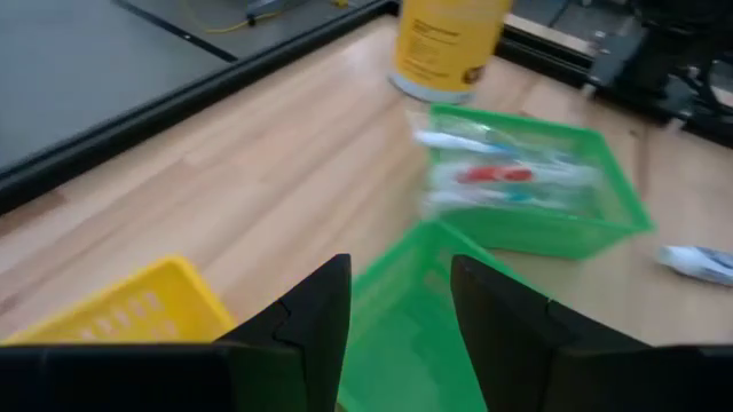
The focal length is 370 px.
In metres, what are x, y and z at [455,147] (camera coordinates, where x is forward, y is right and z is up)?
(0.264, 0.061, 0.044)

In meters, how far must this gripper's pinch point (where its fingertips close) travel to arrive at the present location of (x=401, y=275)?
0.117

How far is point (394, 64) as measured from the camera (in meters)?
0.416

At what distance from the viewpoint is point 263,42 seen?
216.3 centimetres

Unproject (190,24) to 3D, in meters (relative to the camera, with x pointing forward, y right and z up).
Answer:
(2.184, -1.063, 1.099)

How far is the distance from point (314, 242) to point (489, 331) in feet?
0.655

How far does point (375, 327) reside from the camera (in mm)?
226

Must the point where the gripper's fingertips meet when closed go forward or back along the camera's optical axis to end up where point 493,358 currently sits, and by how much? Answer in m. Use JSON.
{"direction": "back", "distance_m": 0.031}

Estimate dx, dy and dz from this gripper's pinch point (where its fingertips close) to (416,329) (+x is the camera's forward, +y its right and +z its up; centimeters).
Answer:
(12.2, 1.9, -5.6)

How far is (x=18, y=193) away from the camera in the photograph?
24.8 cm

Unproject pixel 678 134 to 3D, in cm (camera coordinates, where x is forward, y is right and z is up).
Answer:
(44.5, 37.5, 9.1)

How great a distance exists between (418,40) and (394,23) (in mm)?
199

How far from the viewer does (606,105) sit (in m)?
0.467

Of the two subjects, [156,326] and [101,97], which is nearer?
[156,326]

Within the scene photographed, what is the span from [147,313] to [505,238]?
0.228 m

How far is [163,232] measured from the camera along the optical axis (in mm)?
255

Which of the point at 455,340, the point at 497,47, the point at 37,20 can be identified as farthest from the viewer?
the point at 37,20

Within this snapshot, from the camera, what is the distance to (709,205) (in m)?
0.363

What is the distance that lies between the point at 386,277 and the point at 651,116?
45.2cm

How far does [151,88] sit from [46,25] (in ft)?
2.708

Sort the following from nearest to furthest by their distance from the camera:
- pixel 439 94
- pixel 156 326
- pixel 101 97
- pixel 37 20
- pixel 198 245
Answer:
1. pixel 156 326
2. pixel 198 245
3. pixel 439 94
4. pixel 101 97
5. pixel 37 20

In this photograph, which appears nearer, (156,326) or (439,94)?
(156,326)

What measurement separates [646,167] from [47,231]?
0.532 m

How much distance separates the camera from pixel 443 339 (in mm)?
230

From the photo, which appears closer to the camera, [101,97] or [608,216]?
[608,216]

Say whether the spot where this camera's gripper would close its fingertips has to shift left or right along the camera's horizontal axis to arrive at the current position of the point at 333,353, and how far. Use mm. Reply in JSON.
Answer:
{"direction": "left", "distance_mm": 18}

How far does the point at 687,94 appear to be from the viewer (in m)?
0.461
